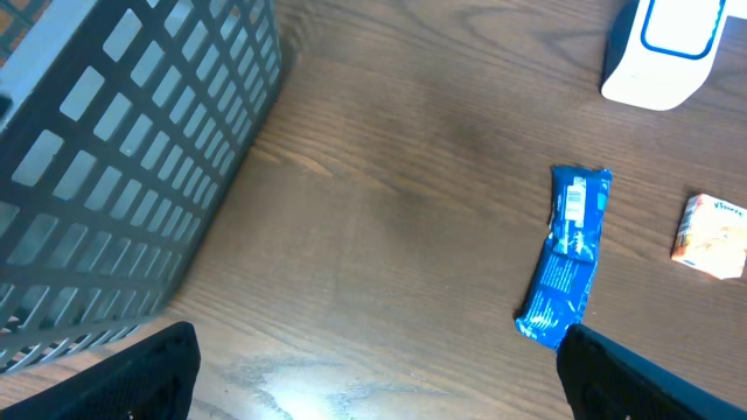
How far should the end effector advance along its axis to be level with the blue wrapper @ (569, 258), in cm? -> 24.6 centimeters
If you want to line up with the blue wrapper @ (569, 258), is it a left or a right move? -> Right
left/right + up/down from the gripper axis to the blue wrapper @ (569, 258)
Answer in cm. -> 19.2 centimeters to the right / 13.6 centimeters down
